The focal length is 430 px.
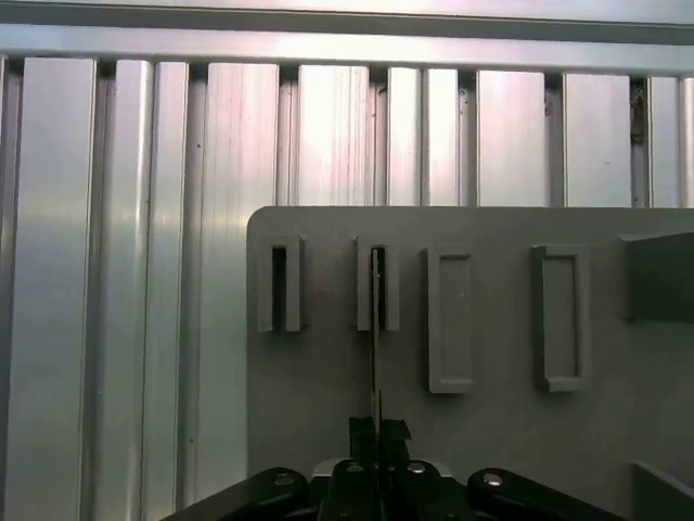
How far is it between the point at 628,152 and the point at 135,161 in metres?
0.219

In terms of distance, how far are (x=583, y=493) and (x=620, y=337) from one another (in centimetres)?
6.7

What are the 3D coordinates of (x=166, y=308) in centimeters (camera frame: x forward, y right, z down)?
(18.3, -7.7, 1.8)

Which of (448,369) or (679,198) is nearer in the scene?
(448,369)

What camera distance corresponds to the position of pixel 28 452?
178 millimetres

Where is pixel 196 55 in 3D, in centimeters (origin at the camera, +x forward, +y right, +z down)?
(18.8, -6.5, -9.3)

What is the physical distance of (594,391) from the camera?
0.180 metres

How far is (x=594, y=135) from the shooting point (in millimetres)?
192

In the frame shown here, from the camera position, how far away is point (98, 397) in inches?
7.14

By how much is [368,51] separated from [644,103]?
0.130 m

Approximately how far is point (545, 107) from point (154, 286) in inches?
7.52

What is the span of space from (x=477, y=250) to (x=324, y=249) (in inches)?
2.51

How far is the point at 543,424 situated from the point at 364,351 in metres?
0.081

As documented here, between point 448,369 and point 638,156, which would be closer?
point 448,369

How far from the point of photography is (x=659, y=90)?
0.194 metres

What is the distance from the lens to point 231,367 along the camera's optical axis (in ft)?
0.599

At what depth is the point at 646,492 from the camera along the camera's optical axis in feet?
0.562

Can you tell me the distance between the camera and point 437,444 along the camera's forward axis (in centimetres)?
17.7

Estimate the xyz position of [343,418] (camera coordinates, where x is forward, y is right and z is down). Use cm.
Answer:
(17.6, -0.1, 6.2)

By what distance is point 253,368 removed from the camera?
17.8 cm
